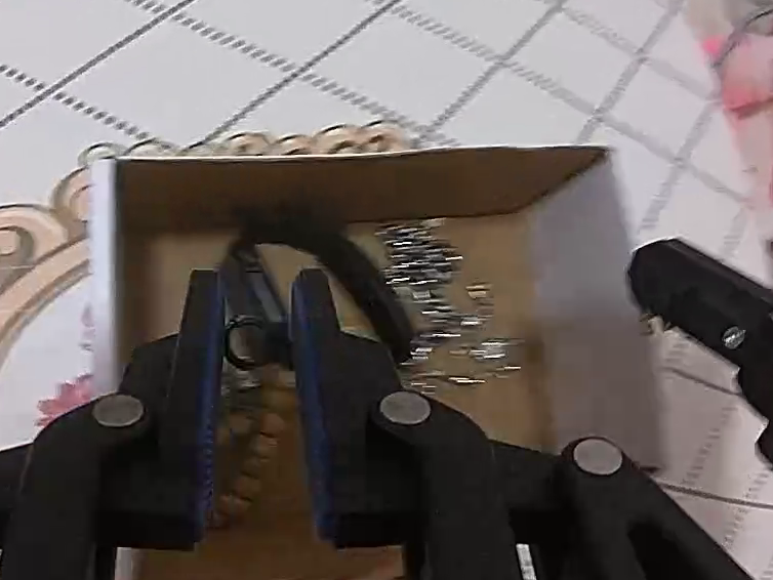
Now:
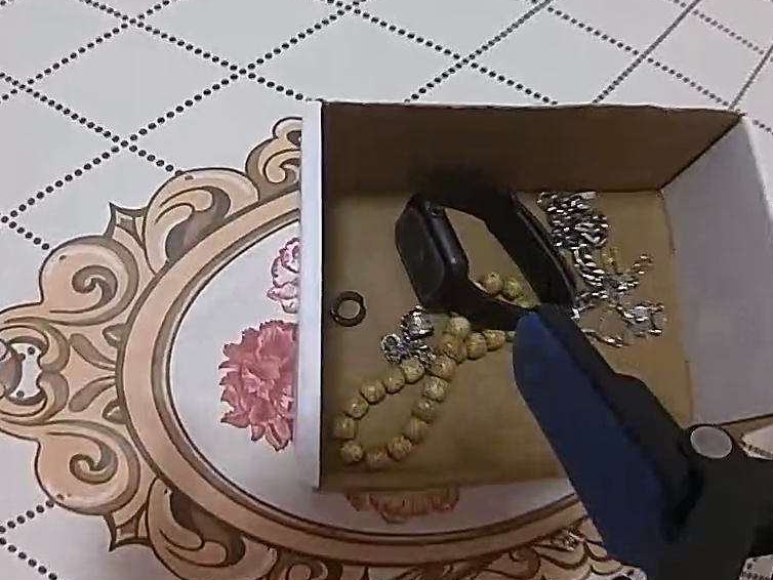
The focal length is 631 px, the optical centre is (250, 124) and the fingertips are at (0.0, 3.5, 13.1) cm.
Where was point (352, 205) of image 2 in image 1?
[170, 243]
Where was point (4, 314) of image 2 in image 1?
out of view
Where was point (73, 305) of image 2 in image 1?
out of view
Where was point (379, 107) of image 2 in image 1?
[179, 163]
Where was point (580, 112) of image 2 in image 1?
[415, 157]
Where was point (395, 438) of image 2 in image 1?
[227, 496]
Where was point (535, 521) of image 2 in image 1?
[383, 566]
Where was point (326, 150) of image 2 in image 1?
[121, 208]
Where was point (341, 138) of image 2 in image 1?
[141, 190]
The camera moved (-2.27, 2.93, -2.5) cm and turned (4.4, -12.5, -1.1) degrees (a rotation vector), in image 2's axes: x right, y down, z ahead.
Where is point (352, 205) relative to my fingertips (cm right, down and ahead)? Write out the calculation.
In image 1: (170, 243)
Lens distortion: small
With the camera's turn undone = (170, 243) rotated by (-4.4, 12.5, 1.1) degrees = (305, 293)
Shift in y = 293 − 205 = 88 px
Pixels from centre = 293 − 124 = 169 px
Depth = (focal length × move down − pixels from centre × move ahead) ÷ shift = (631 × 2.93 − 169 × (-2.5)) ÷ 88 = (1848.83 − (-422.5)) ÷ 88 = 2271.33 ÷ 88 = 25.8 cm
Right of the camera = (x − centre x) × depth ÷ focal length = (352 − 250) × 25.8 ÷ 631 = 4.2 cm
Down from the camera = (y − centre y) × depth ÷ focal length = (205 − 124) × 25.8 ÷ 631 = 3.3 cm
Offset = (right, down, depth) − fingertips = (4.2, 3.3, 25.8) − (0.0, 3.5, 13.1) = (4.2, -0.2, 12.7) cm
Between the fingers? no
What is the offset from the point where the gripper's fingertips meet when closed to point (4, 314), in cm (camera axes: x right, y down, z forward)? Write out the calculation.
In image 1: out of view, so can't triangulate
Depth ≈ 23.4 cm
Right of the camera ≈ -10.0 cm
Down from the camera ≈ 7.7 cm
Offset = (right, down, depth) − fingertips = (-10.0, 7.7, 23.4) − (0.0, 3.5, 13.1) = (-10.0, 4.2, 10.3) cm
Between the fingers? no
